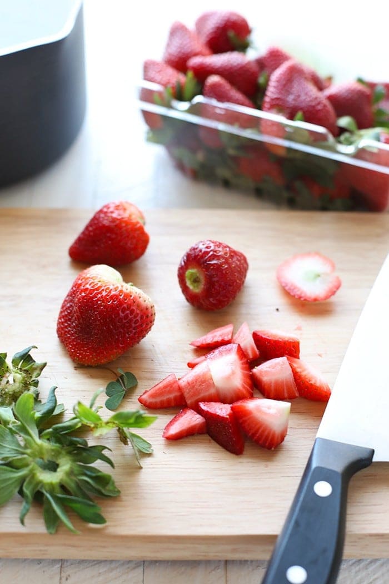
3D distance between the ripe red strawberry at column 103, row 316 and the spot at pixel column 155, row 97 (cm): 17.3
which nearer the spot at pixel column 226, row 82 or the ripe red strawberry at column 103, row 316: ripe red strawberry at column 103, row 316
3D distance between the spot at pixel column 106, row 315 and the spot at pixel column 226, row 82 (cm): 18.5
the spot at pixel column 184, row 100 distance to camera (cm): 60.7
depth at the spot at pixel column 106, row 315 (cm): 47.7
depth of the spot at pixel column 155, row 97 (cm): 60.0
